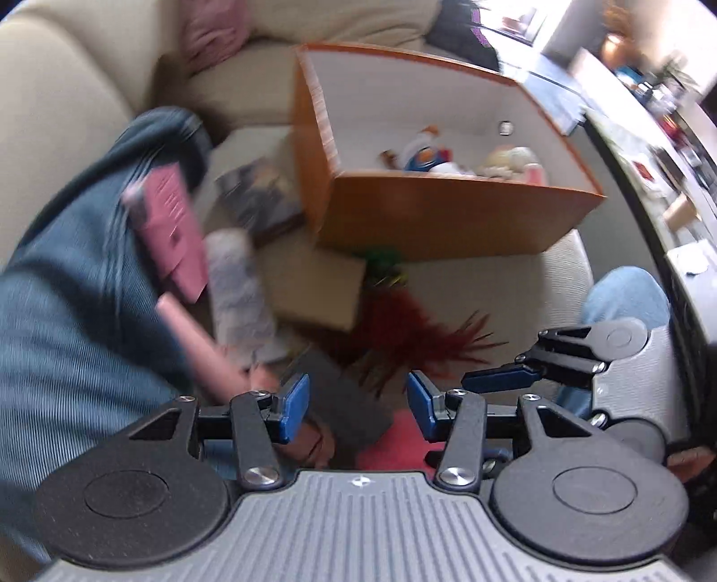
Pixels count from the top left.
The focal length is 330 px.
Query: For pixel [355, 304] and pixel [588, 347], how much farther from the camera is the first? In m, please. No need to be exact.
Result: 0.09 m.
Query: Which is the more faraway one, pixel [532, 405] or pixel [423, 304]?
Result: Pixel [423, 304], it's more distant.
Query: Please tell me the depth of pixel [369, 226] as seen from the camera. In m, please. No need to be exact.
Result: Somewhere near 0.25 m.
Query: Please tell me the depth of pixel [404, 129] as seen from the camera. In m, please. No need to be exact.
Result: About 0.40 m from the camera.
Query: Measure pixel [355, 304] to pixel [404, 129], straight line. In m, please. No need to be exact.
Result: Around 0.27 m.
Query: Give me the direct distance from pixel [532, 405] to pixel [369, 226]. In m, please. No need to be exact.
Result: That's roughly 0.19 m.
